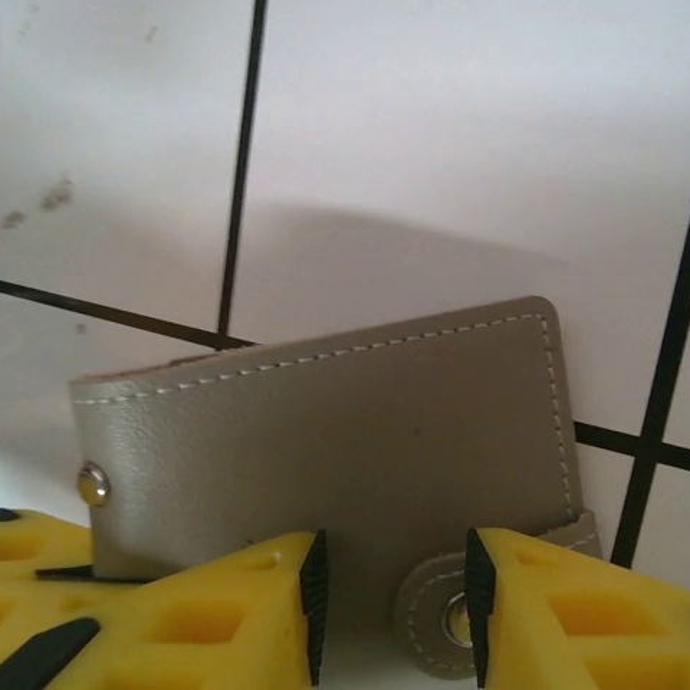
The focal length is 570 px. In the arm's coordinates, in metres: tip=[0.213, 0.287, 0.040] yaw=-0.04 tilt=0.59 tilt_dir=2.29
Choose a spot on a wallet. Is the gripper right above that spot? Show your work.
Wallet: at (396, 437)
Where the gripper would land: (408, 550)
Error right in the picture: about -0.002 m
Error up in the picture: about 0.019 m
Picture right, in the arm's axes = (cos(yaw), sin(yaw)) = (cos(-0.04), sin(-0.04)) = (0.999, -0.040)
Picture up, in the arm's axes = (-sin(yaw), cos(yaw)) = (0.040, 0.999)
Move = error right * picture right + error up * picture up = -0.002 * (0.999, -0.040) + 0.019 * (0.040, 0.999) = (-0.001, 0.019) m
New position = tip + move = (0.213, 0.287) + (-0.001, 0.019) = (0.212, 0.306) m
Length of the move = sqrt((-0.001)^2 + 0.019^2) = 0.019 m
Lined up (within 0.02 m)? 0.019 < 0.02, so yes
